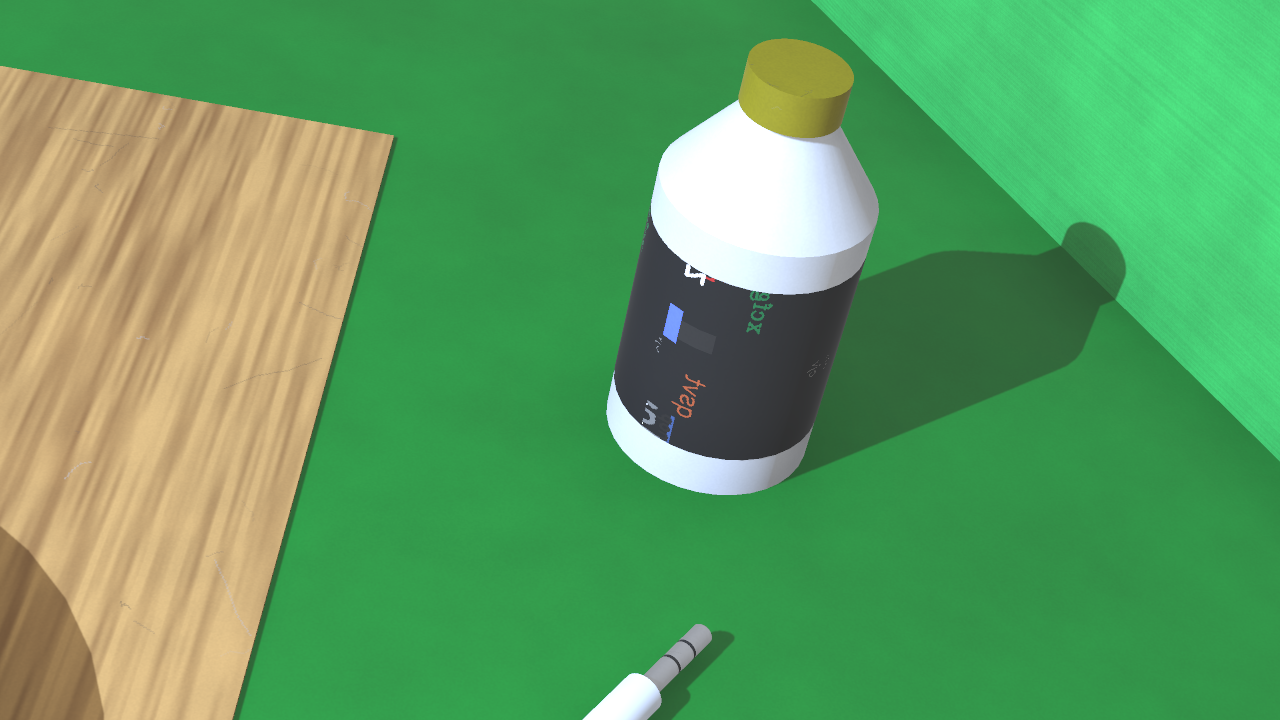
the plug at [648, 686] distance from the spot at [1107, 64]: 307 mm
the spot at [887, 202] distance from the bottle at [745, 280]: 205 mm
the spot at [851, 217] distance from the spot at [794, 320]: 34 mm
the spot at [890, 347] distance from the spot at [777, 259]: 140 mm
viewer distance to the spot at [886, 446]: 632 mm
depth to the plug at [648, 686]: 522 mm
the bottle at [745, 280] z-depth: 548 mm
